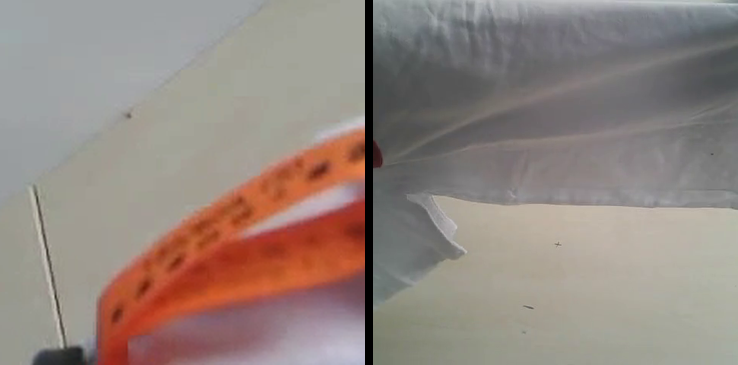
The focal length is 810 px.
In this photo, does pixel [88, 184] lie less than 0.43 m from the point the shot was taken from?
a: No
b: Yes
a: No
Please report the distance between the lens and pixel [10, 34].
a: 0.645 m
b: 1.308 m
a: 0.645 m
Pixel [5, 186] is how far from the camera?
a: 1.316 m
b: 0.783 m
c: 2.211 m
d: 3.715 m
b: 0.783 m
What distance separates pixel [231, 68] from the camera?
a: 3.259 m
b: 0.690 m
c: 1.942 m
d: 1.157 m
b: 0.690 m
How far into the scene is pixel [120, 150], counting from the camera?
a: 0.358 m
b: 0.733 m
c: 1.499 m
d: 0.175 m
b: 0.733 m
